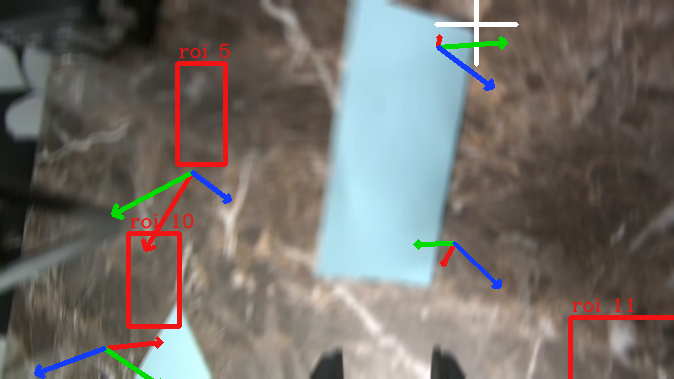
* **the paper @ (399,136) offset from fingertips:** 7 mm right, 41 mm up, 89 mm forward
